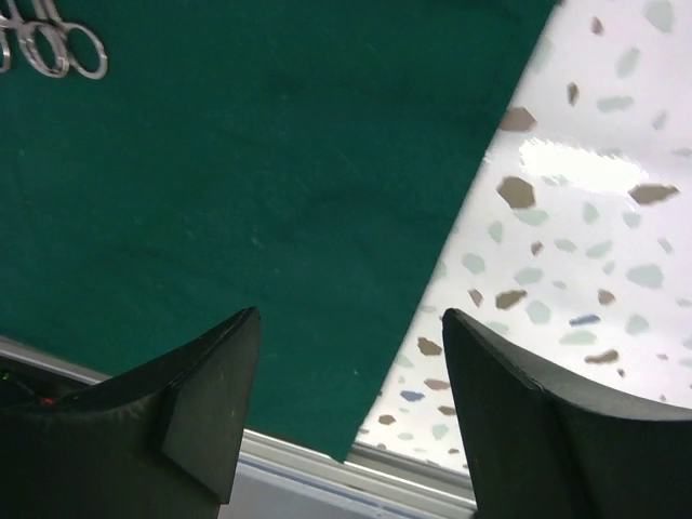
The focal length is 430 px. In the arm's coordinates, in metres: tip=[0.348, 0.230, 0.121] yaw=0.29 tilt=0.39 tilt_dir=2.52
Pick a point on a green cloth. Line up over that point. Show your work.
Green cloth: at (275, 156)
Going straight down, the gripper lands at: (399, 198)
Gap right in the picture ≈ -0.072 m
Gap up in the picture ≈ 0.018 m
Picture right, in the arm's axes = (cos(yaw), sin(yaw)) = (cos(0.29), sin(0.29)) = (0.958, 0.286)
Picture up, in the arm's axes = (-sin(yaw), cos(yaw)) = (-0.286, 0.958)
Move = gap right * picture right + gap up * picture up = -0.072 * (0.958, 0.286) + 0.018 * (-0.286, 0.958) = (-0.074, -0.003) m
Goal = tip + move = (0.348, 0.230) + (-0.074, -0.003) = (0.274, 0.227) m
Distance to move = sqrt((-0.074)^2 + (-0.003)^2) = 0.074 m
Already lined up (within 0.02 m)? 0.074 >= 0.02, so no
